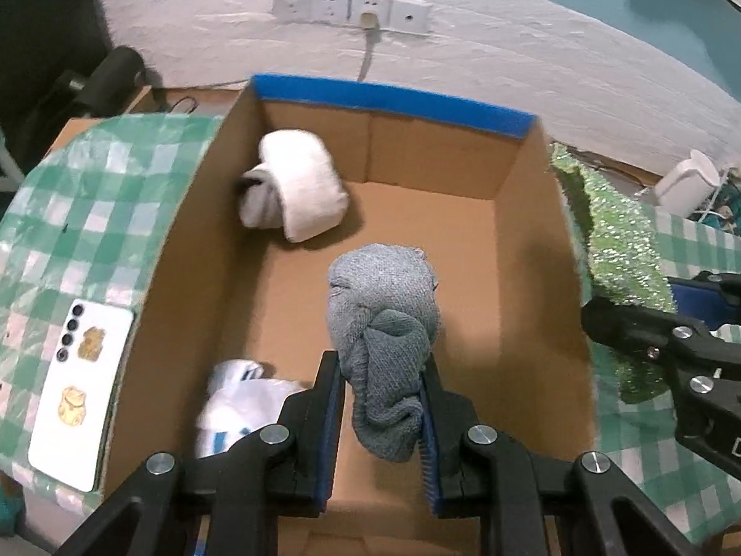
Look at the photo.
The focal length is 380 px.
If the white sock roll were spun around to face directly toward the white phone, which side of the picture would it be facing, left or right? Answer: Left.
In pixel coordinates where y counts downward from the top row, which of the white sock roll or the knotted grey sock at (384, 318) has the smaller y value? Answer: The white sock roll.
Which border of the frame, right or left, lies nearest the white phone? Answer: Left.
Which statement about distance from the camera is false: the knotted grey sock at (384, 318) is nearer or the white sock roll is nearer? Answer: The white sock roll is nearer.
